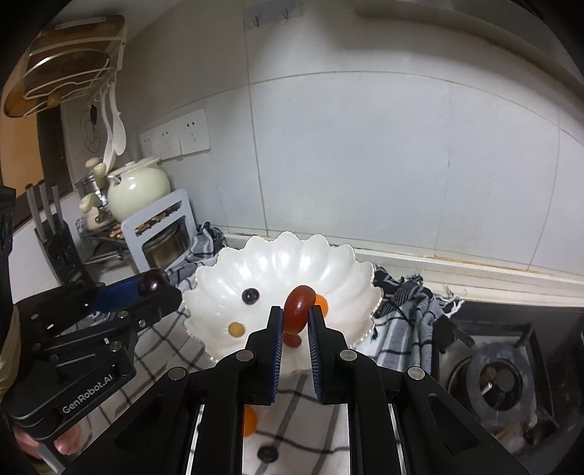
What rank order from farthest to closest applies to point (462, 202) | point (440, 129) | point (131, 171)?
1. point (131, 171)
2. point (462, 202)
3. point (440, 129)

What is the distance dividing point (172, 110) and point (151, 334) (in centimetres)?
46.2

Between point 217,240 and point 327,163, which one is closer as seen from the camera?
point 327,163

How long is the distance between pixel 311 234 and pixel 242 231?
0.519ft

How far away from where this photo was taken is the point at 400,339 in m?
0.27

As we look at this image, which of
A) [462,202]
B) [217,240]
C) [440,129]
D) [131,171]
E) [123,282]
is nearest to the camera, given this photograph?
[123,282]

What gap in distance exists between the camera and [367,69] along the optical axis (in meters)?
0.24

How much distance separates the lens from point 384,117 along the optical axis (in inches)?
10.82

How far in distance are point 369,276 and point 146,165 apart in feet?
1.53

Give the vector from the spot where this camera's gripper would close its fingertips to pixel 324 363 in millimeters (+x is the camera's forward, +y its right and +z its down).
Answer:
(-52, 10, 6)

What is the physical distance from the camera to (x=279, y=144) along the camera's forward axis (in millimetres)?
358

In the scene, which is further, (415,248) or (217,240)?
(217,240)

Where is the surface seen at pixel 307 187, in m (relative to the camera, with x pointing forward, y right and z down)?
(0.385, 0.021, -0.112)

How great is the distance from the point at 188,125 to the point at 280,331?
46.8 centimetres

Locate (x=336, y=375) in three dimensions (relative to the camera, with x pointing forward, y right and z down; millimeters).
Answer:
(72, 15, 45)

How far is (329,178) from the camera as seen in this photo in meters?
0.36

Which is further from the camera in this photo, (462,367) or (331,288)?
(331,288)

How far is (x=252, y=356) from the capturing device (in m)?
0.08

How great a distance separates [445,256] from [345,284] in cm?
20.4

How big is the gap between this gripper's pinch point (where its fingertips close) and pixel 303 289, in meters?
0.01

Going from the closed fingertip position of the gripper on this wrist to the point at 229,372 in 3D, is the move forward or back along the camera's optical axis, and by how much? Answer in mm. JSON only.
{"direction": "back", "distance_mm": 62}

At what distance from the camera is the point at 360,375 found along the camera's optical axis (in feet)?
0.22

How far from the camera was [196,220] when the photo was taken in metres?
0.53

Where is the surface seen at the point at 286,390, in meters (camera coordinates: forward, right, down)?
(0.234, -0.010, 0.167)

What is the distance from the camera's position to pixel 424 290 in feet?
0.97

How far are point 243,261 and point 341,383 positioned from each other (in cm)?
34.9

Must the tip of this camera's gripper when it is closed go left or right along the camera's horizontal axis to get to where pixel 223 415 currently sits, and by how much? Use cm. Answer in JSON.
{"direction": "left", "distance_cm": 2.1}
